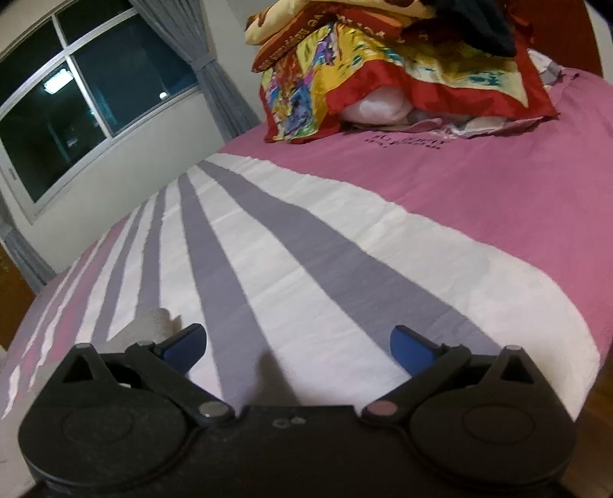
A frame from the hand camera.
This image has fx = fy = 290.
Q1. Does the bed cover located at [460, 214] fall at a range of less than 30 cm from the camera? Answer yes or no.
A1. Yes

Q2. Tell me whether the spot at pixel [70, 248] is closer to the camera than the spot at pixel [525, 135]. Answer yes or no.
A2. No

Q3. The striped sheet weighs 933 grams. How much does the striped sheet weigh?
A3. 933 grams

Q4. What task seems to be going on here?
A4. The gripper seems to be about to handle a grey piece of cloth, though the exact task isn't clear.

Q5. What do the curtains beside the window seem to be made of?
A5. They seem to be made of grey fabric.

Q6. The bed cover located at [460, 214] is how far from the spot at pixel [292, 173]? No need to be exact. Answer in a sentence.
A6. The vector from the spot at pixel [292, 173] to the bed cover located at [460, 214] has a length of 31 cm.

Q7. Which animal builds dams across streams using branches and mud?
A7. The beaver

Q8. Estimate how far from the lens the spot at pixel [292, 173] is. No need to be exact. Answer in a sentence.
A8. The spot at pixel [292, 173] appears at a camera distance of 46 cm.

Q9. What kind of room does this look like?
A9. It looks like a bedroom with a large bed in it.

